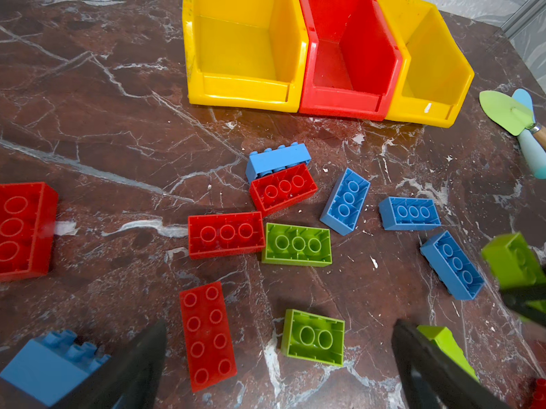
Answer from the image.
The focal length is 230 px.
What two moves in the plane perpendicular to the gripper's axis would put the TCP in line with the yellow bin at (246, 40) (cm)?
Left: 4.0 centimeters, then up: 13.5 centimeters
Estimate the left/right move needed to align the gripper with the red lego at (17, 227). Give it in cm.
Left: 18.7 centimeters
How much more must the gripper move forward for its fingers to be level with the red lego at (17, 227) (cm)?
8.2 centimeters
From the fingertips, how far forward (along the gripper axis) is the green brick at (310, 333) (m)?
0.064 meters
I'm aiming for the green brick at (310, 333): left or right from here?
Right
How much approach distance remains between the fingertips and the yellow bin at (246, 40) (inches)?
12.9 inches
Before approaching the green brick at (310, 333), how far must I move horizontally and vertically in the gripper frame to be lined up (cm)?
Right: 2.8 centimeters, then down: 8.8 centimeters
